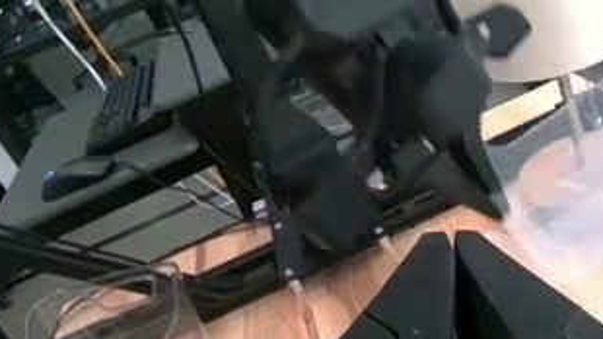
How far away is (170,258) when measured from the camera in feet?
2.836

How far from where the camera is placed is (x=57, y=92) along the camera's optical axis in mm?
3898

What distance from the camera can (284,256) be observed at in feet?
2.352

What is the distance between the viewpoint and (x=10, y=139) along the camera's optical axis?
12.237 ft

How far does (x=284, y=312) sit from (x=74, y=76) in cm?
352.2

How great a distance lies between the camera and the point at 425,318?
0.070 metres

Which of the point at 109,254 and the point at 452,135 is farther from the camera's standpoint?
the point at 109,254

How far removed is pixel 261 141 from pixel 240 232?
10.30 inches

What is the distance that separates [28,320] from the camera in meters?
0.741

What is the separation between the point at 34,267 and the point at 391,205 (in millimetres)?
383

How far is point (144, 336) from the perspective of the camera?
2.410 ft

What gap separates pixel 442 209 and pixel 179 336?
323mm

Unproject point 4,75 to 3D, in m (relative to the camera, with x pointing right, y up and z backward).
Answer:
(-1.664, 0.544, -3.819)

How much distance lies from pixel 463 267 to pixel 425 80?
27.4 centimetres

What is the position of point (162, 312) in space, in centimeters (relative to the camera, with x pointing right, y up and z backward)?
(-15.1, -16.0, -73.6)

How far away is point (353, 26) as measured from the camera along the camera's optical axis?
1.040 ft

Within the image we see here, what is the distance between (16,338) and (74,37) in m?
3.325

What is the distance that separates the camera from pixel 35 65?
150.31 inches

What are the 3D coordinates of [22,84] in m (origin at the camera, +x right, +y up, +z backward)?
(-1.585, 0.495, -3.859)
